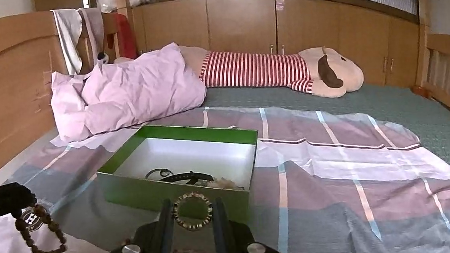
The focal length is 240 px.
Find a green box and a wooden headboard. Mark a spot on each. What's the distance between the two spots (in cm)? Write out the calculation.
Green box: at (220, 153), depth ≈ 53.8 cm
Wooden headboard: at (4, 60), depth ≈ 49.8 cm
Gap in the image plane ≈ 69.2 cm
Depth gap = 53.8 − 49.8 = 4.0 cm
Total distance = √(gap in the image plane² + depth gap²) = √(69.2² + 4.0²) = 69.3 cm
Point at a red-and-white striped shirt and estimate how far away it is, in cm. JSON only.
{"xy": [224, 69], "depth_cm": 106.5}
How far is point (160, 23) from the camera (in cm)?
123.2
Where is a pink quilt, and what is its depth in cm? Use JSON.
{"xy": [154, 86], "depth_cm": 77.3}
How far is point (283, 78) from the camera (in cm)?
100.4
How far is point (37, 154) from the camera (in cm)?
63.4
